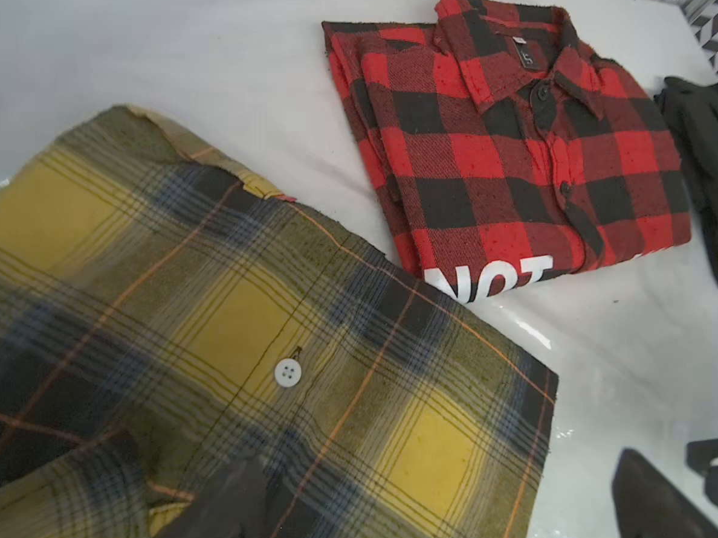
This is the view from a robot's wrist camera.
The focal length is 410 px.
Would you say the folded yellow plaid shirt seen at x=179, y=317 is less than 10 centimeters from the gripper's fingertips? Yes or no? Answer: no
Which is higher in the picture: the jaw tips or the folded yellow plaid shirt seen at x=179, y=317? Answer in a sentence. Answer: The folded yellow plaid shirt seen at x=179, y=317 is higher in the picture.
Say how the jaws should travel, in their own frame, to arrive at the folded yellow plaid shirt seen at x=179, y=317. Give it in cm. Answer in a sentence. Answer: The gripper should go 9.8 centimeters to the left, 3.2 centimeters down and 8.0 centimeters forward.
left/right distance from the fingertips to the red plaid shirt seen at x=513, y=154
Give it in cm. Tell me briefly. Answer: Approximately 8.9 centimeters to the right.
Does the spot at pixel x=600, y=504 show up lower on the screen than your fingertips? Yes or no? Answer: Yes.
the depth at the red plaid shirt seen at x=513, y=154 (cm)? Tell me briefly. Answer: Roughly 31.5 centimeters from the viewpoint.
